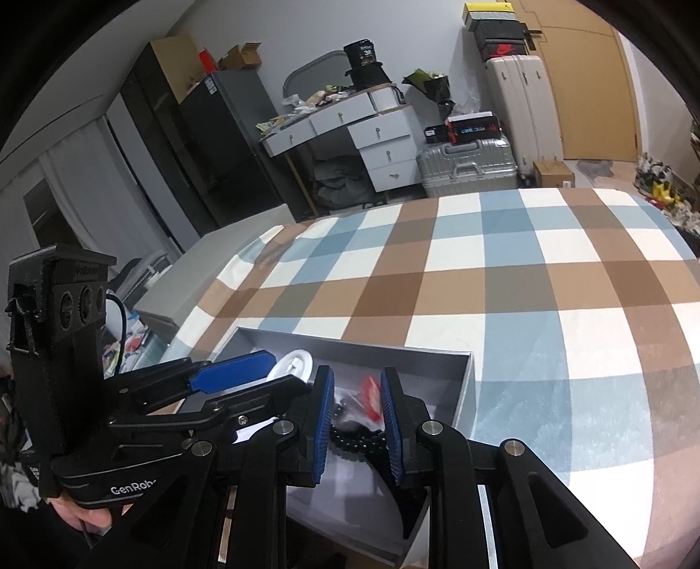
Please tell me whether point (x=197, y=195) or point (x=348, y=123) is farther from the camera. Point (x=197, y=195).
Please tell me the depth of point (x=187, y=373) as seen from the camera. I need it in cm. Roughly is fine. 15 centimetres.
Which has the lower depth value, point (x=479, y=125) or point (x=505, y=272)? Point (x=505, y=272).
Out of point (x=289, y=414) and point (x=383, y=509), which is closer in? Point (x=289, y=414).
How far are point (x=348, y=123) and point (x=383, y=509) from each other in cm? Roughly is fine. 167 centimetres.
